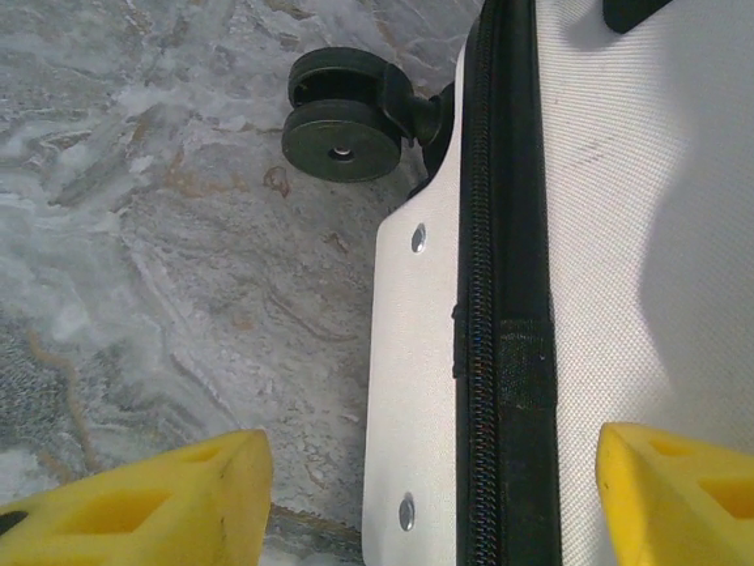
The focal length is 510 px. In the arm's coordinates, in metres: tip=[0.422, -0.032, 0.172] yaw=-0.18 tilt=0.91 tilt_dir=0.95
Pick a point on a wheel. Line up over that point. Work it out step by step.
Wheel: pixel (343, 144)
Going straight down, the gripper lands at: (259, 452)
Gap right in the picture ≈ 0.014 m
Gap up in the picture ≈ 0.132 m
Picture right, in the arm's axes = (cos(yaw), sin(yaw)) = (cos(-0.18), sin(-0.18)) = (0.984, -0.179)
Picture up, in the arm's axes = (-sin(yaw), cos(yaw)) = (0.179, 0.984)
Move = gap right * picture right + gap up * picture up = 0.014 * (0.984, -0.179) + 0.132 * (0.179, 0.984) = (0.037, 0.127) m
Goal = tip + move = (0.422, -0.032) + (0.037, 0.127) = (0.459, 0.095) m
Length of the move = sqrt(0.037^2 + 0.127^2) = 0.132 m
Lined up already (within 0.02 m)? 0.132 >= 0.02, so no
